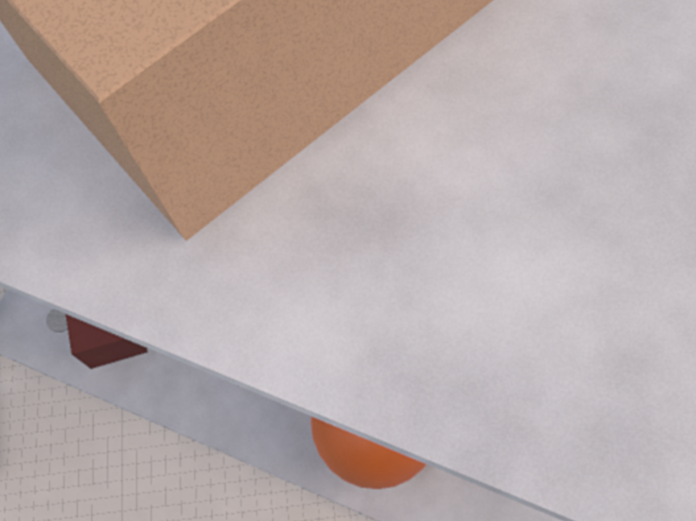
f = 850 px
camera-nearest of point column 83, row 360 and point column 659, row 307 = point column 659, row 307
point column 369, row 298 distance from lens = 28.7 centimeters
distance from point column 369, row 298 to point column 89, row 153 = 12.3 centimeters
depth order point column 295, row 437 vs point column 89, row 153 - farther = point column 295, row 437
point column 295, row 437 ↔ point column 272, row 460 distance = 2.1 centimeters
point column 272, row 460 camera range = 56.0 centimeters
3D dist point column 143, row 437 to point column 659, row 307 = 40.5 centimeters
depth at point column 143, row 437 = 58.3 centimeters
